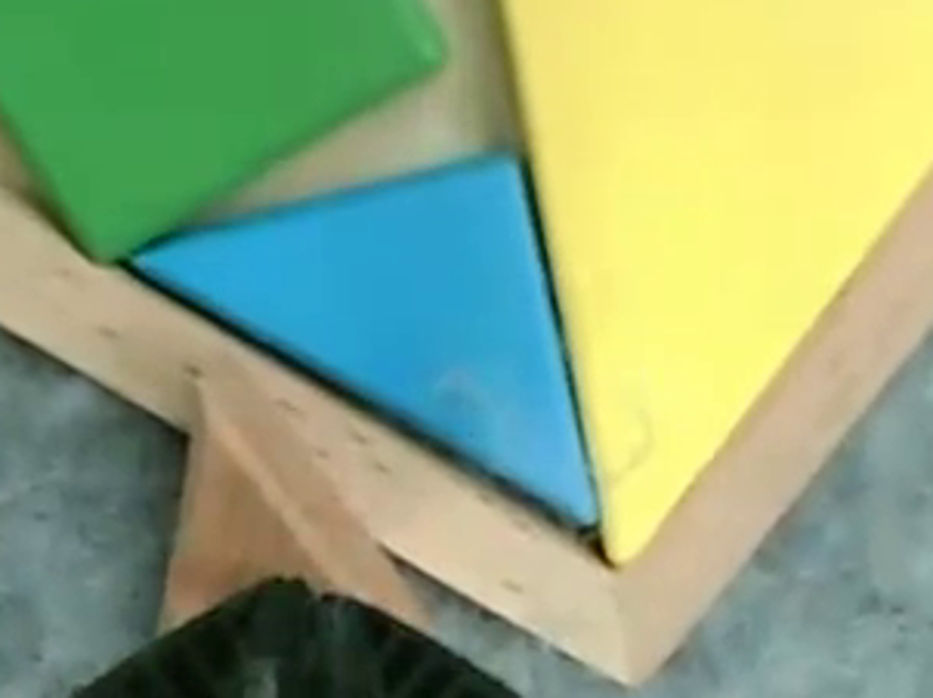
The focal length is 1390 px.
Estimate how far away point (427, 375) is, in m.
0.122
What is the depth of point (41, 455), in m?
0.133
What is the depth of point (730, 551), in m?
0.130
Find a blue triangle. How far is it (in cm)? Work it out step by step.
Pixel: (406, 291)
Opposite edges: (360, 397), (498, 156)
Span in the image = √((498 - 360)² + (397 - 156)²) = 278 px
Actual span ≈ 2.4 cm
Distance = focal length × actual span / span in the image = 1390 × 2.4 / 278 = 12.0 cm
